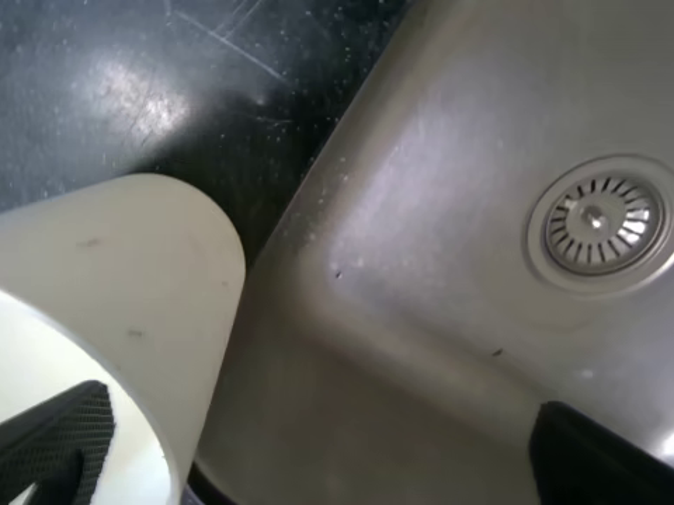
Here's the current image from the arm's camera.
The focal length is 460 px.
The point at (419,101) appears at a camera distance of 327 mm.
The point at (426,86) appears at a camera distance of 322 mm.
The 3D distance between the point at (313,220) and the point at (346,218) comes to 26 mm.
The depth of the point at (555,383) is 429 mm.
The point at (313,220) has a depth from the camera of 372 mm.
